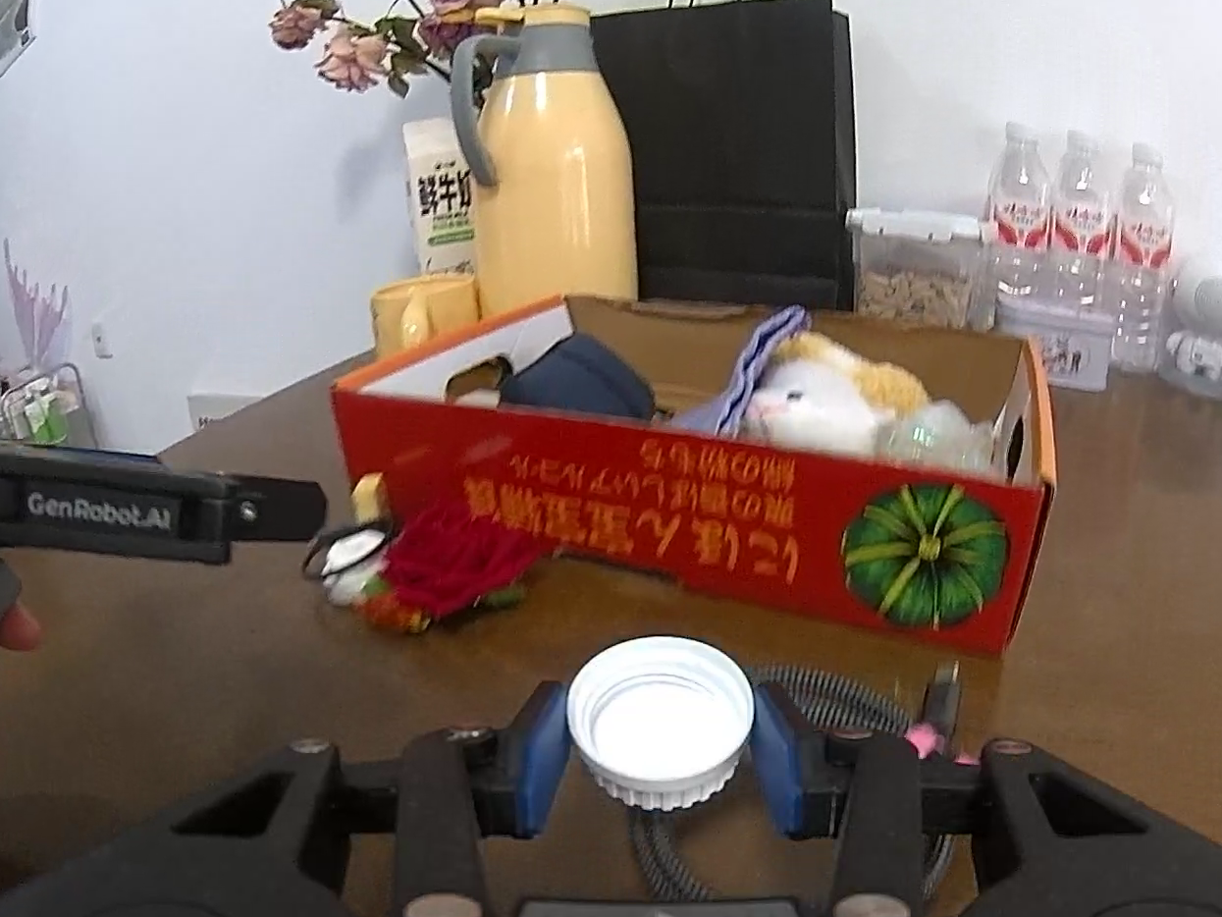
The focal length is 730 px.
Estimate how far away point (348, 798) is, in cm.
8.7
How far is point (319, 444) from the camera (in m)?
0.475
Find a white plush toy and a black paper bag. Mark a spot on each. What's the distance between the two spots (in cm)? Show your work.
White plush toy: at (820, 397), depth ≈ 31.4 cm
Black paper bag: at (733, 99), depth ≈ 57.0 cm
Difference across the image ≈ 32.4 cm
Depth difference = 57.0 − 31.4 = 25.6 cm
Distance = √(difference across the image² + depth difference²) = √(32.4² + 25.6²) = 41.3 cm
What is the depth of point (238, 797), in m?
0.073
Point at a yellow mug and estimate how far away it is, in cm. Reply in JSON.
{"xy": [422, 307], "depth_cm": 54.0}
